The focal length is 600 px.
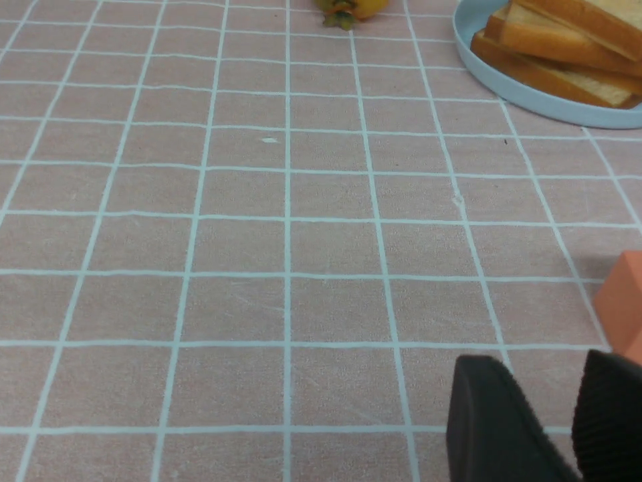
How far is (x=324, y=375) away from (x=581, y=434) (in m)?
0.128

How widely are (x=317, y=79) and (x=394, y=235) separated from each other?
0.486 feet

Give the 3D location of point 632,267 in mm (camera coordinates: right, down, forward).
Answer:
(125, 11, 246)

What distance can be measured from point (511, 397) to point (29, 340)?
0.658ft

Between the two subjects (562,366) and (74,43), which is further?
(74,43)

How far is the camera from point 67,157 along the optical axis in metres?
0.318

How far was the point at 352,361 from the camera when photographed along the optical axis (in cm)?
24.1

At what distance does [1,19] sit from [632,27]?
1.326 ft

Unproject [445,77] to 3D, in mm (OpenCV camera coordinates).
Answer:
(84, -110, 412)

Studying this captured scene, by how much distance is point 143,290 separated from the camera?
257 millimetres

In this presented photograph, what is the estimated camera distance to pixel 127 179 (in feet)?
1.015

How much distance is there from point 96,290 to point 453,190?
187mm

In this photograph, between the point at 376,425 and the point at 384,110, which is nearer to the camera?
the point at 376,425

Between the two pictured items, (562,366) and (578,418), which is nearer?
(578,418)

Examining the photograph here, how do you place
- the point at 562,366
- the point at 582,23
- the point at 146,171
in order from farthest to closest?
the point at 582,23 > the point at 146,171 > the point at 562,366

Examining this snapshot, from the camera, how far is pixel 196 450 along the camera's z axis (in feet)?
0.682

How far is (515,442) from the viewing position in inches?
3.25

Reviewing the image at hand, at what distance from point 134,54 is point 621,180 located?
1.020ft

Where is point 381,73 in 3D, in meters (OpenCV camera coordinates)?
(0.041, -0.113, 0.411)

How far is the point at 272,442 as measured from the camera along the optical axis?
0.213 m

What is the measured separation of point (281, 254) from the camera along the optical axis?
281 mm

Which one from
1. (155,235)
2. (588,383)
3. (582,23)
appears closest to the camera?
(588,383)

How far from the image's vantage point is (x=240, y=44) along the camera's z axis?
42.2cm
